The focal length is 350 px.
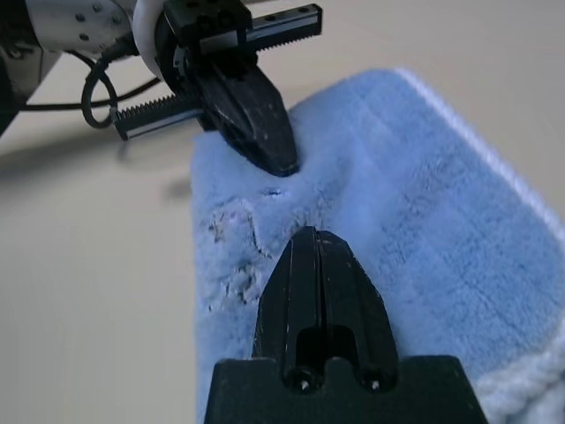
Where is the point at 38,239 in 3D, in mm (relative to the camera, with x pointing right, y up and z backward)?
(-142, -16, -204)

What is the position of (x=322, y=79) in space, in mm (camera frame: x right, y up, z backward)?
(40, 117, -305)

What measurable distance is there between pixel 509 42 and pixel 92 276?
39.1cm

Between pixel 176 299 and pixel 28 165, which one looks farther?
pixel 28 165

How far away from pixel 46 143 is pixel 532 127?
371 millimetres

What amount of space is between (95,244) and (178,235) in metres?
0.049

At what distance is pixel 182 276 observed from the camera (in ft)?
0.552

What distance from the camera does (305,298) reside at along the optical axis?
0.089m

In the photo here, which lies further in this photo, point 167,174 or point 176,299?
point 167,174

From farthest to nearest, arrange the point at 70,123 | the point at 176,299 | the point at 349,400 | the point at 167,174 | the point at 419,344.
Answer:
the point at 70,123
the point at 167,174
the point at 176,299
the point at 419,344
the point at 349,400

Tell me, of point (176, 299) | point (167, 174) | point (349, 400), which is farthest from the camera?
point (167, 174)

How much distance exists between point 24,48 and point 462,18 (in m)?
0.421

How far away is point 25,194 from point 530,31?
46.3 cm

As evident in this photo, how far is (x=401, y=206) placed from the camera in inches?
5.78

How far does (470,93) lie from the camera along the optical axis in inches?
10.08

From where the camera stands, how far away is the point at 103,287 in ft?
0.558

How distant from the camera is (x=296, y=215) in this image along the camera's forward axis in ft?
0.496

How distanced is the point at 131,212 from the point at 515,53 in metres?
0.338

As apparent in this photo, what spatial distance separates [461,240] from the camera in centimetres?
13.1

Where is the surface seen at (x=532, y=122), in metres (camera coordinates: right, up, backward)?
(0.163, 0.057, -0.218)

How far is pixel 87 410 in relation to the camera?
0.128 m

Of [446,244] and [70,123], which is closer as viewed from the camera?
[446,244]

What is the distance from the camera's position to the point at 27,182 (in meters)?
0.255
